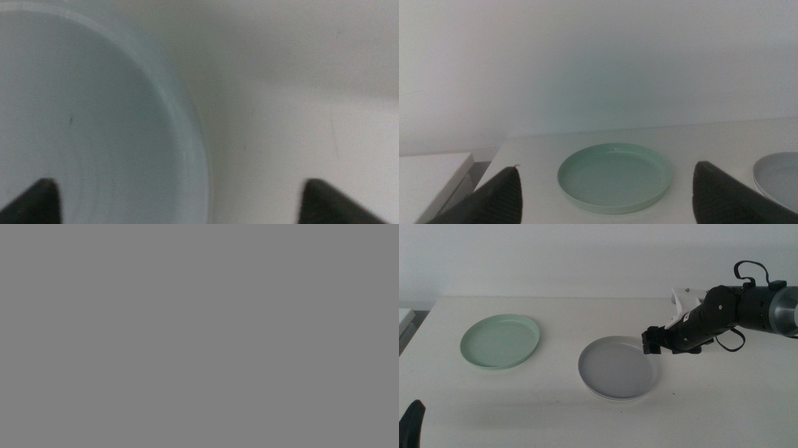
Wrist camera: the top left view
How much farther forward along the gripper's pointing direction is the grey bowl at (x=15, y=129) than the fingertips in mm? Digits only. Answer: 69
is the grey bowl at (x=15, y=129) left of the jaws Answer: Yes
